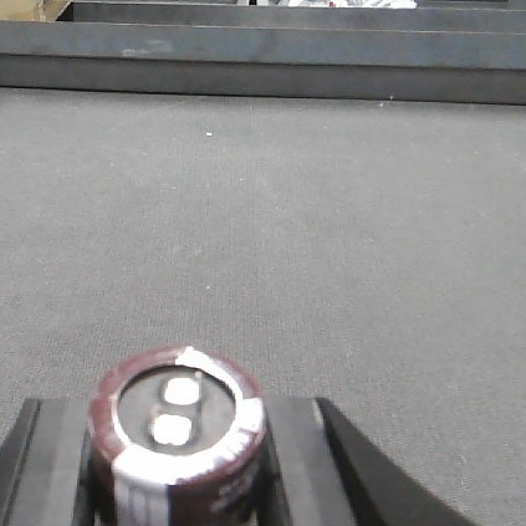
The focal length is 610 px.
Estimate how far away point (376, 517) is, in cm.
7.8
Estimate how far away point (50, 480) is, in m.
0.090
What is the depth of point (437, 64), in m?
0.733
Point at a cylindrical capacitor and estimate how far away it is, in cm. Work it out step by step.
Location: (177, 413)
Edge pixels: (92, 470), (258, 470)
Apparent size = 258 - 92 = 166 px
True size ≈ 2.5 cm
Depth = focal length × true size / apparent size = 610 × 2.5 / 166 = 9.2 cm
